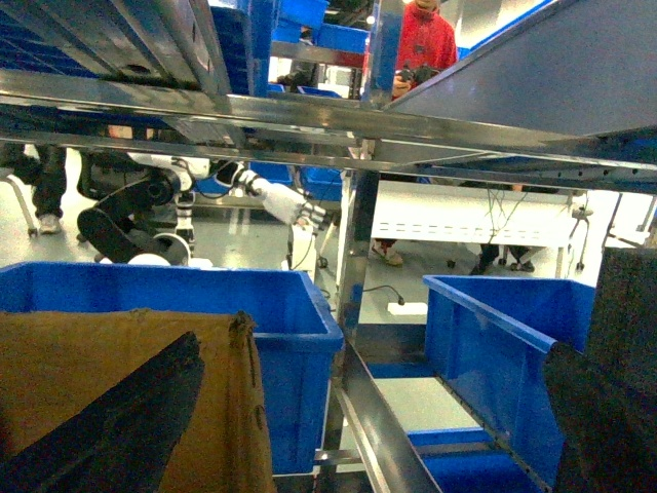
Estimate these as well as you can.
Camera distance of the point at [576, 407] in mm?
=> Approx. 85 millimeters
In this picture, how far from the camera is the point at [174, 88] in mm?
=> Approx. 241 millimeters
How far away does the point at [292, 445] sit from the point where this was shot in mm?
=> Approx. 472 millimeters
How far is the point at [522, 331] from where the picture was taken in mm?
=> Approx. 498 millimeters
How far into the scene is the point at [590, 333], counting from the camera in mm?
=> Approx. 309 millimeters
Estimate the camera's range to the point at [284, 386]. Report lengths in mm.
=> Approx. 447 millimeters
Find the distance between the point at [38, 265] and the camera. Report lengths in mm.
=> Approx. 647 millimeters
